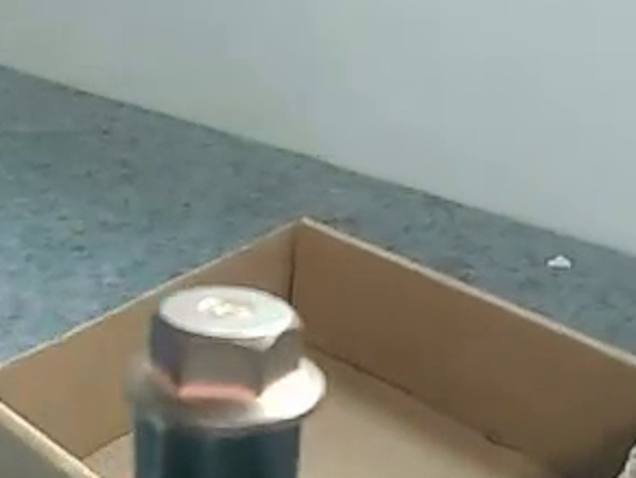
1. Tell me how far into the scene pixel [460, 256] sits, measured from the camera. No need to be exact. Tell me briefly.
About 46 centimetres.
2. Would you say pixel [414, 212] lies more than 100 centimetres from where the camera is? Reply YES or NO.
NO
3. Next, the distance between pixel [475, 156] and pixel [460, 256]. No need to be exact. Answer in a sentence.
My estimate is 6 centimetres.
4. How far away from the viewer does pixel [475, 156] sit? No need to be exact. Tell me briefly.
50 centimetres, roughly.
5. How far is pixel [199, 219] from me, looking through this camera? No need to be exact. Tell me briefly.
49 centimetres.
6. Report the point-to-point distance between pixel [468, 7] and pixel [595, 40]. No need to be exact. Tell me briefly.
6 centimetres or so.
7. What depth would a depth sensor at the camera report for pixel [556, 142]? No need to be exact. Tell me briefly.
48 centimetres from the camera.
